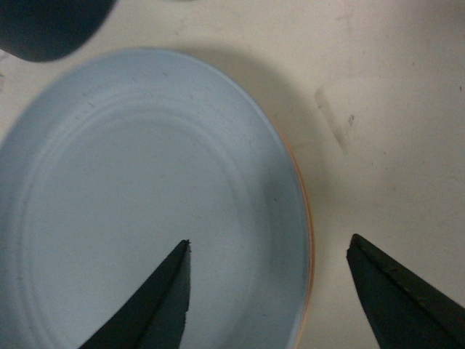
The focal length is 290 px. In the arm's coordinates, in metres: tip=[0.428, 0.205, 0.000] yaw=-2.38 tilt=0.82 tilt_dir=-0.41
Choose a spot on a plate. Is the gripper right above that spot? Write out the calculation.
Plate: pixel (144, 153)
Where the gripper would land: (282, 243)
Gap right in the picture: about -0.093 m
Gap up in the picture: about 0.057 m
Picture right, in the arm's axes = (cos(yaw), sin(yaw)) = (cos(-2.38), sin(-2.38)) = (-0.724, -0.690)
Picture up, in the arm's axes = (-sin(yaw), cos(yaw)) = (0.690, -0.724)
Move = gap right * picture right + gap up * picture up = -0.093 * (-0.724, -0.690) + 0.057 * (0.690, -0.724) = (0.107, 0.023) m
New position = tip + move = (0.428, 0.205) + (0.107, 0.023) = (0.535, 0.228) m
Length of the move = sqrt(0.107^2 + 0.023^2) = 0.109 m
Lined up (within 0.02 m)? 0.109 >= 0.02, so no
